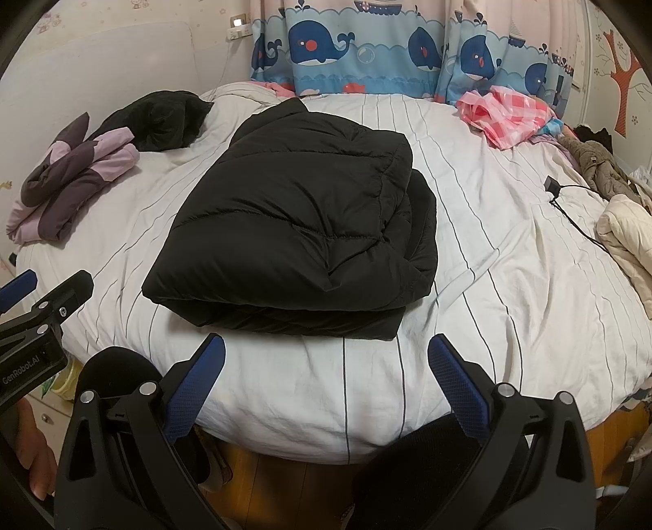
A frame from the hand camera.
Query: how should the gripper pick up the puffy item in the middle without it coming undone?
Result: grip all the layers together and lift slowly
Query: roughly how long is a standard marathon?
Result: about 42 km, or 26 miles
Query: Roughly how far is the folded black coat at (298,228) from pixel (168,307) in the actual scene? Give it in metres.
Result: around 0.157 m
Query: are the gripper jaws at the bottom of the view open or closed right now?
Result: they're open, with nothing held between them.
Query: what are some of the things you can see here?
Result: a bed, whale curtains, a black cable, clothes and gripper jaws
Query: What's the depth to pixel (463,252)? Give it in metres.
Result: around 0.329 m
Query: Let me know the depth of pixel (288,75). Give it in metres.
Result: around 0.947 m
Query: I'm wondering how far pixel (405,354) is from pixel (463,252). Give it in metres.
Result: around 0.188 m
